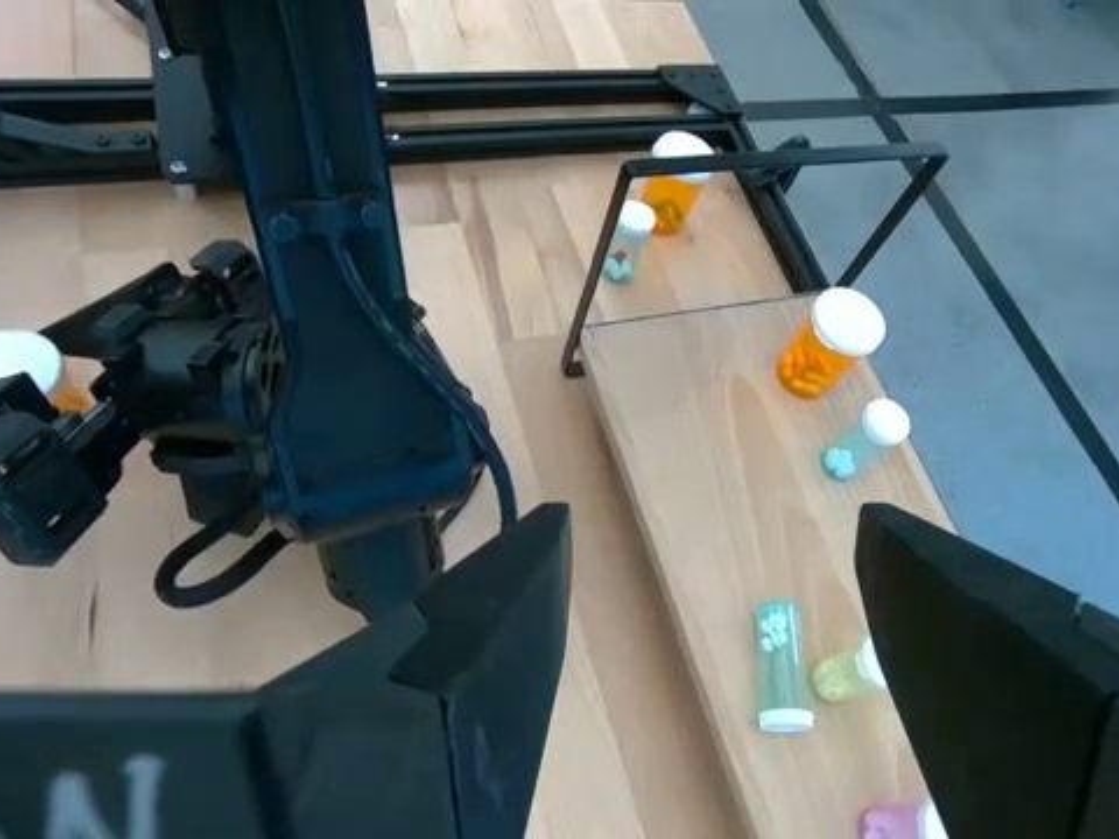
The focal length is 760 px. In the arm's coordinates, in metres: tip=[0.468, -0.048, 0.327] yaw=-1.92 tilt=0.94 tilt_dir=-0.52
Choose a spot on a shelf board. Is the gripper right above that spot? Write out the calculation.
Shelf board: pixel (705, 467)
Spot straight below the gripper: (507, 778)
Gap right in the picture: about 0.098 m
Gap up in the picture: about 0.167 m
Picture right, in the arm's axes = (cos(yaw), sin(yaw)) = (cos(-1.92), sin(-1.92)) = (-0.342, -0.940)
Picture up, in the arm's axes = (-sin(yaw), cos(yaw)) = (0.940, -0.342)
Move = gap right * picture right + gap up * picture up = 0.098 * (-0.342, -0.940) + 0.167 * (0.940, -0.342) = (0.123, -0.149) m
New position = tip + move = (0.468, -0.048) + (0.123, -0.149) = (0.591, -0.197) m
Length of the move = sqrt(0.123^2 + (-0.149)^2) = 0.193 m
Lined up (within 0.02 m)? 0.193 >= 0.02, so no
